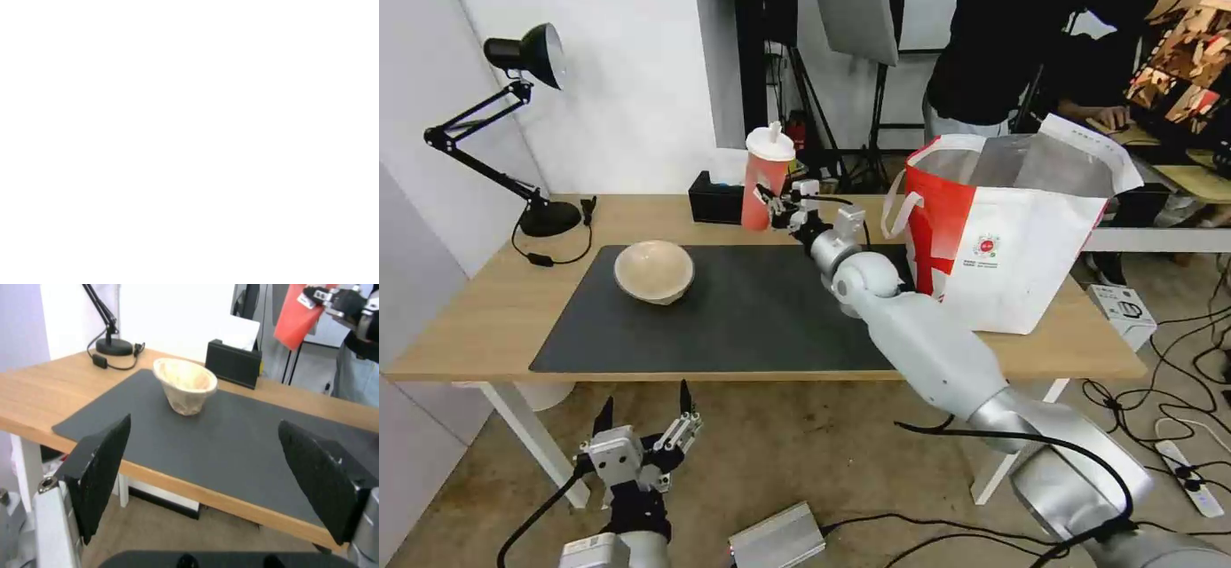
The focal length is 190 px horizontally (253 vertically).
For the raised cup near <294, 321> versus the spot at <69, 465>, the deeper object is the raised cup near <294, 321>.
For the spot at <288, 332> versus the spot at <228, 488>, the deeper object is the spot at <288, 332>.
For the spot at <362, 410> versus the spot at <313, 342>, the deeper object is the spot at <313, 342>.
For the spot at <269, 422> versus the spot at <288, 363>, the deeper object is the spot at <288, 363>.
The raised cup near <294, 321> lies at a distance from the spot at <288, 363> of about 106 inches.
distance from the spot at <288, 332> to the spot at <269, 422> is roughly 7 inches
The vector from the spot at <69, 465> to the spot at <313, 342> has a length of 120 inches.
